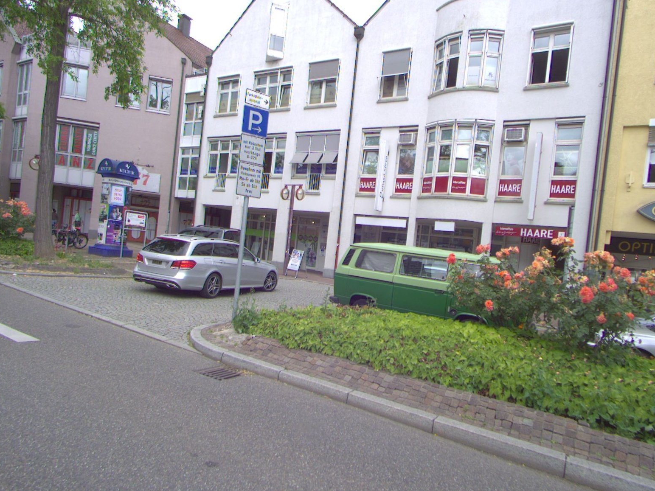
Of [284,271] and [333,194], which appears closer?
[284,271]

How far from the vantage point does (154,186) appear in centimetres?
2809

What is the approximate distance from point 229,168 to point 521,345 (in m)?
21.5

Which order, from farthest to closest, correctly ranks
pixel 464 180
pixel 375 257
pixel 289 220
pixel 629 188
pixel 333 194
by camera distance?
1. pixel 289 220
2. pixel 333 194
3. pixel 464 180
4. pixel 629 188
5. pixel 375 257

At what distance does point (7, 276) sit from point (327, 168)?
1383 centimetres

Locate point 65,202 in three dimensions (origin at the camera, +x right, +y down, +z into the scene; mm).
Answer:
(-18655, -2965, 30551)

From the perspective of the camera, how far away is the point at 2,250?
13.1m

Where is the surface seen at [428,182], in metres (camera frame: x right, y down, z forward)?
(4.31, -2.58, 17.72)

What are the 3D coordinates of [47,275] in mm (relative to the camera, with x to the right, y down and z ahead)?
(-6991, 733, 10680)

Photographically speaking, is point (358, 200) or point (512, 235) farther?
point (358, 200)

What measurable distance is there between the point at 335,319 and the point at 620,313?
3.67m

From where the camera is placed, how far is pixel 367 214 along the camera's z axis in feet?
63.2

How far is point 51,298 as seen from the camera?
819 centimetres

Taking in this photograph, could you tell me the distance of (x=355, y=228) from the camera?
65.1 feet

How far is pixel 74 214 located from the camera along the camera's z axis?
98.4 ft

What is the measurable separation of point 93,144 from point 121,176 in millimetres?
11229

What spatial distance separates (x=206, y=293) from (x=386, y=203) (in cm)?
1040

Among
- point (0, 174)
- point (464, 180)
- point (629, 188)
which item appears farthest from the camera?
point (0, 174)

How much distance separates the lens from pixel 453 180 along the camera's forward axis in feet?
55.2

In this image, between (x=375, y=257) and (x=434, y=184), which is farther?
(x=434, y=184)

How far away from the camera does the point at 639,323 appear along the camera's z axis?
15.4 feet

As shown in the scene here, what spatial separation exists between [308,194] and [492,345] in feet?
54.0

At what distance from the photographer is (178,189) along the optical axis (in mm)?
28125
